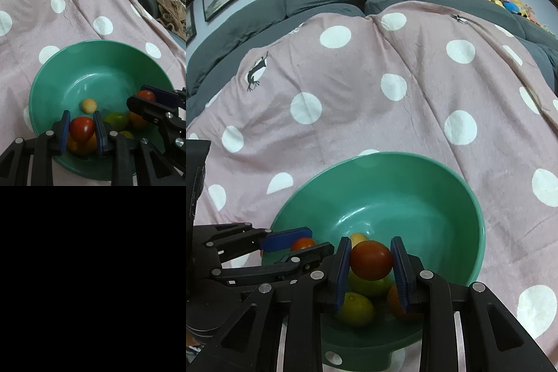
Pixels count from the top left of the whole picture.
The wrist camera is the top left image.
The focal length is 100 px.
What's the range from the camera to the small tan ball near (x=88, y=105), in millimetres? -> 166 mm from the camera.
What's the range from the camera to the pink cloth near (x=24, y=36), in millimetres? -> 229 mm from the camera.
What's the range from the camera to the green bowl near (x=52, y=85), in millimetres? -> 158 mm from the camera.
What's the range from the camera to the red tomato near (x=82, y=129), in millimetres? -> 97 mm from the camera.
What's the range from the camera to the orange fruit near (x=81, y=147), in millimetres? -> 116 mm from the camera.
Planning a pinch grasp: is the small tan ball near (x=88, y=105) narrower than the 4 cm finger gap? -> yes
